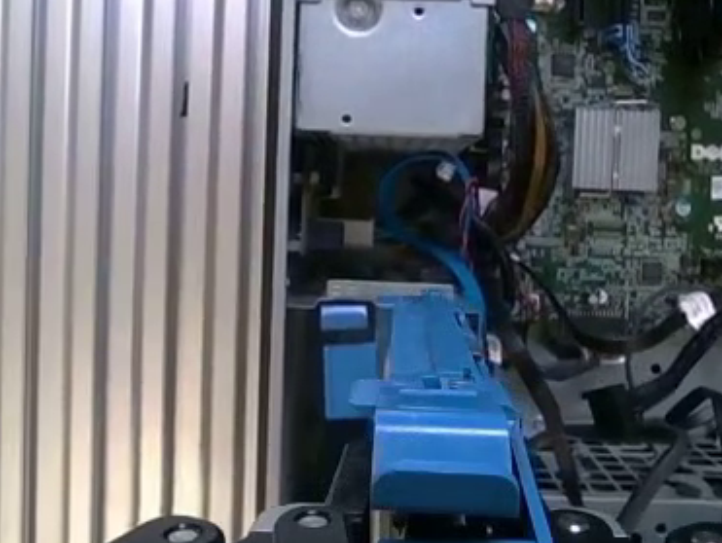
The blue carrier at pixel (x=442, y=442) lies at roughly 0.12 m from the camera.
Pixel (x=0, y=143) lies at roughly 0.42 m from the camera.
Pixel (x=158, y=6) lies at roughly 0.42 m from the camera.
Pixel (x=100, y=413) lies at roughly 0.44 m from the camera.
